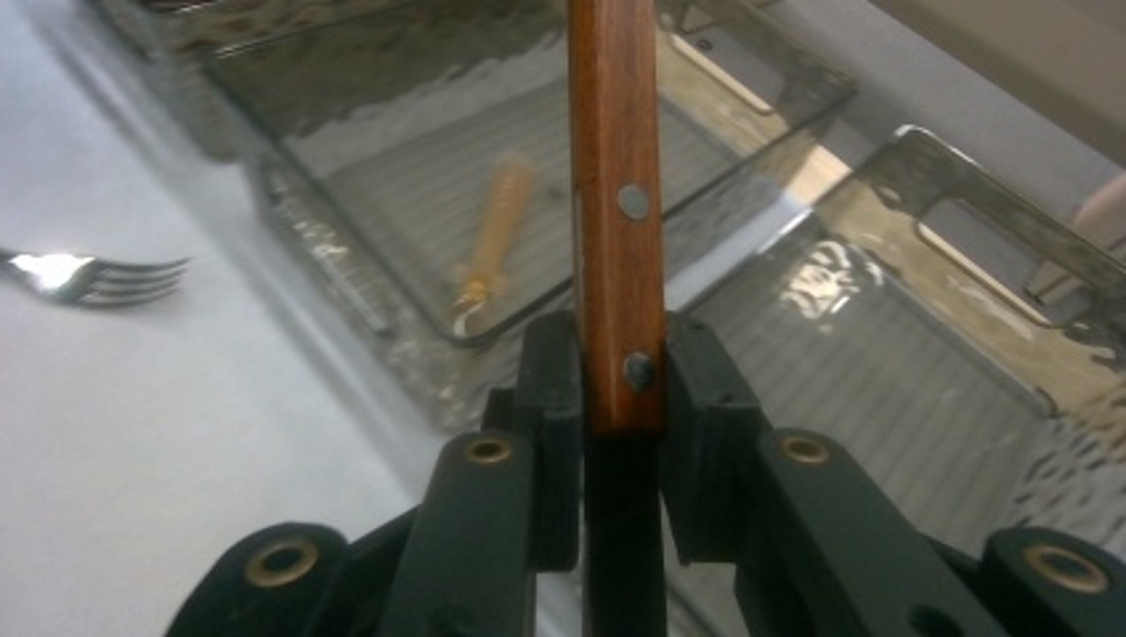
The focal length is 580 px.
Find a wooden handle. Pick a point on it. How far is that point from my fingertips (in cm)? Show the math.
Where the fingertips would meet: pixel (607, 352), depth ~ 11.2 cm
Wooden handle: pixel (614, 165), depth ~ 8.5 cm
Ahead = object depth - fingertip depth = 8.5 - 11.2 = -2.7 cm
Right of the fingertips ~ -0.1 cm
Down from the fingertips ~ -2.9 cm
Total distance = sqrt(ahead**2 + right**2 + down**2) = sqrt((-2.7)**2 + (-0.1)**2 + (-2.9)**2) = 4.0 cm
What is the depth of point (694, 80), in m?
0.36
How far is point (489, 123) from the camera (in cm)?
33.1
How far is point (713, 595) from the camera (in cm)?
21.1
